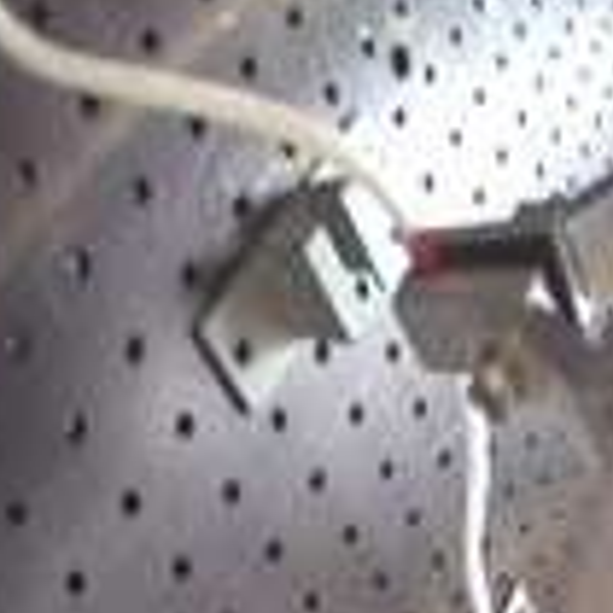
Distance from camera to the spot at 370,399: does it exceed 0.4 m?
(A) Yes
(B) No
(B)
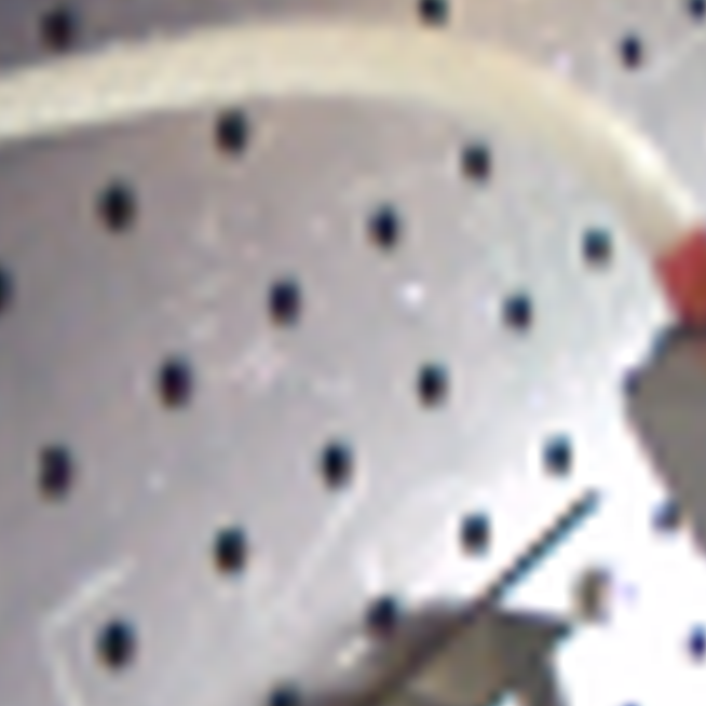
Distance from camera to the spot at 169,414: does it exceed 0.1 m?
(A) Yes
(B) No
(A)
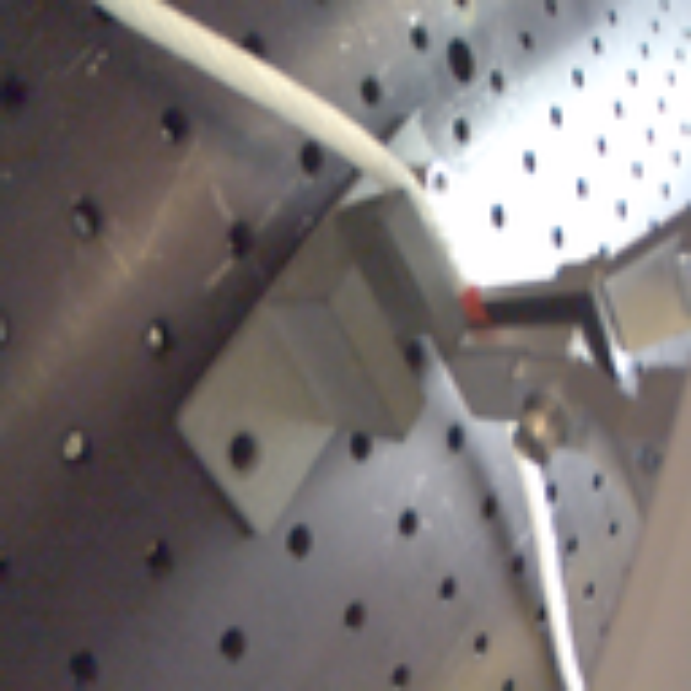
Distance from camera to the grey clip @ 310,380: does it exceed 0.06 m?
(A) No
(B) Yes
(B)
